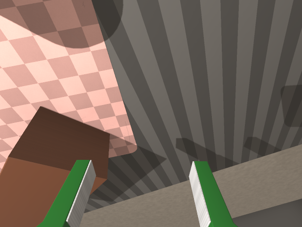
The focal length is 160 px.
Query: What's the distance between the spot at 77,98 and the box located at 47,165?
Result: About 7.0 centimetres, straight-line.
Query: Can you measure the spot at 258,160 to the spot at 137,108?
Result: Looks like 234.7 centimetres.
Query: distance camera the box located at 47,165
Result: It's roughly 13.0 centimetres from the lens.
